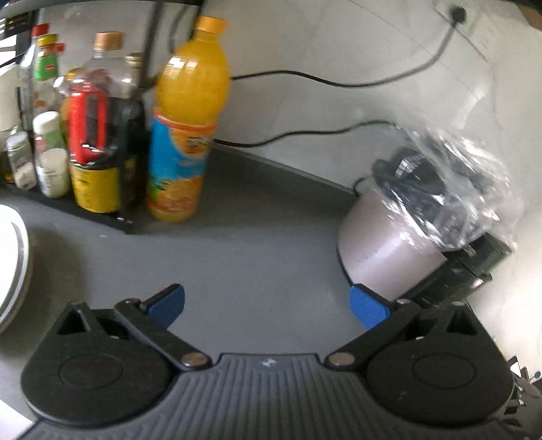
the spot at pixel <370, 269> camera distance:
14 inches
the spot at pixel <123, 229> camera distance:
13 inches
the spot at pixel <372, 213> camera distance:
14 inches
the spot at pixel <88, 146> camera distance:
9 inches
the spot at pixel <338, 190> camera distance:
21 inches
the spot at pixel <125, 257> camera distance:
12 inches
